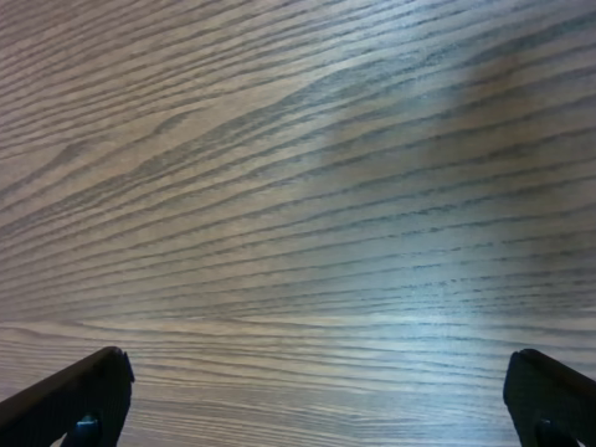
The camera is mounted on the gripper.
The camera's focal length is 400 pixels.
What distance separates pixel x=561, y=383 from the camera in cm? -> 7.3
If I'm looking through this camera, how far away is pixel x=266, y=339 in cm? -> 24.1
How far does the camera sit from pixel x=108, y=262 in cm? -> 26.3
